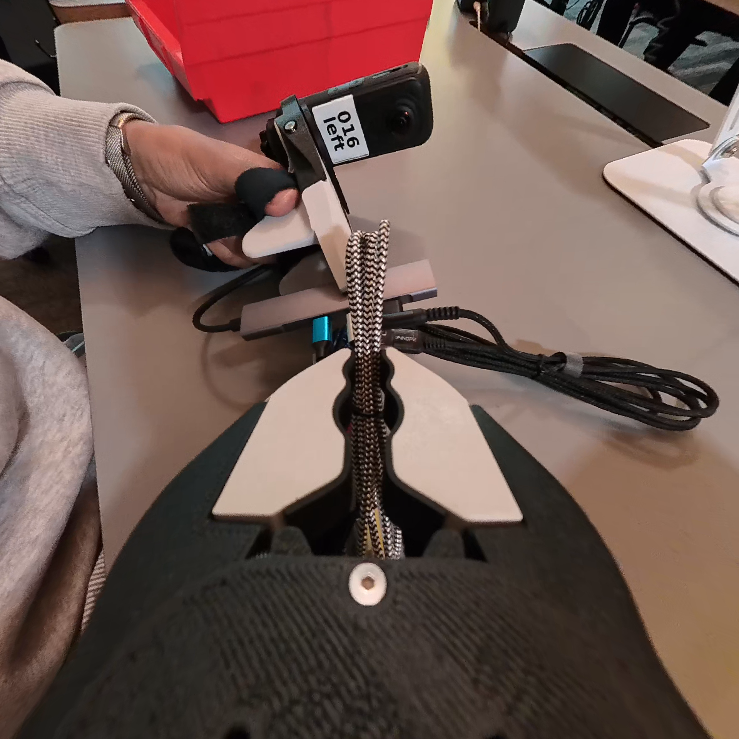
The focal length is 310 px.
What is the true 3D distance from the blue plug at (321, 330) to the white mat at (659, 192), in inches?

About 15.1 inches

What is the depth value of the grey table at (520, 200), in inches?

About 11.8 inches

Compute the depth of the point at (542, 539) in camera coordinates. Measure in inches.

About 2.4 inches

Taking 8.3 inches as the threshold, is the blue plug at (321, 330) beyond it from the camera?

Nope

